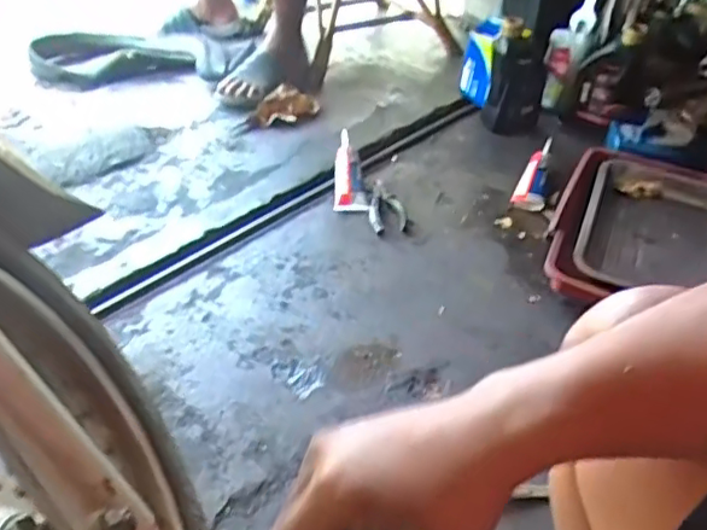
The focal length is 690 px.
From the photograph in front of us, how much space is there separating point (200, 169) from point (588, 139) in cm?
88.7

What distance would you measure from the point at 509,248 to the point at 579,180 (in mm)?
187

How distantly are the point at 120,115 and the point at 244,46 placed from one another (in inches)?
13.81

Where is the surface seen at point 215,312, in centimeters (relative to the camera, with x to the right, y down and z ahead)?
(-21.0, 7.2, 104.3)

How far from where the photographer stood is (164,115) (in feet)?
5.33

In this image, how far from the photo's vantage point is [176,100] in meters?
1.63

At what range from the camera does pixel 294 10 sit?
1.50 m

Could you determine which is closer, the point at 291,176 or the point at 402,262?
the point at 402,262

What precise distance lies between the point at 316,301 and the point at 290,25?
2.452 ft

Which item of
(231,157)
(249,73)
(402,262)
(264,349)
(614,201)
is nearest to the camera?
(264,349)

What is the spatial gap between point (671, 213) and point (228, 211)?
81.0 centimetres

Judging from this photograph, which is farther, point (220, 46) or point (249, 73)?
point (220, 46)

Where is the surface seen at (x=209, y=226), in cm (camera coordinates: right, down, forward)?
(-25.6, -6.8, 121.6)

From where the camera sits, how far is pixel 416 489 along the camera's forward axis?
291mm

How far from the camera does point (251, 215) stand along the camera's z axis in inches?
49.56

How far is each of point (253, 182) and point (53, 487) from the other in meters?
0.95

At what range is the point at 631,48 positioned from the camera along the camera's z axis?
151.9cm

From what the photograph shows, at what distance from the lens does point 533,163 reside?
130.3 cm

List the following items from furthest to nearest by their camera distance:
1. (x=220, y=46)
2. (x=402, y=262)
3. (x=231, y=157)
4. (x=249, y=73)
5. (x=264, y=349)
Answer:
(x=220, y=46) → (x=249, y=73) → (x=231, y=157) → (x=402, y=262) → (x=264, y=349)

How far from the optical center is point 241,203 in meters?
1.26

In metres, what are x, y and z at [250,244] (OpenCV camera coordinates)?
(-0.177, -0.035, 1.180)

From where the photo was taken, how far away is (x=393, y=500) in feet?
0.95

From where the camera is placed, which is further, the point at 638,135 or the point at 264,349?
the point at 638,135
